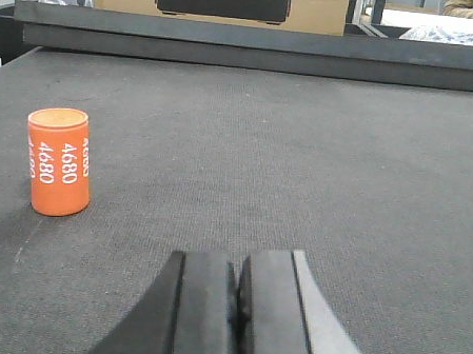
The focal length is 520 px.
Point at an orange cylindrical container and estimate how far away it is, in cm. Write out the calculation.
Position in the image: (58, 129)
Edge pixels: (57, 108), (60, 215)
Size in pixels = √((60 − 57)² + (215 − 108)²) = 107 px
True size ≈ 8.5 cm
Depth = focal length × true size ÷ size in pixels = 520 × 8.5 ÷ 107 = 41.3 cm
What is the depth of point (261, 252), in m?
0.10
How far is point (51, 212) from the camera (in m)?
0.41
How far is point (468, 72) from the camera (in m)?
0.92
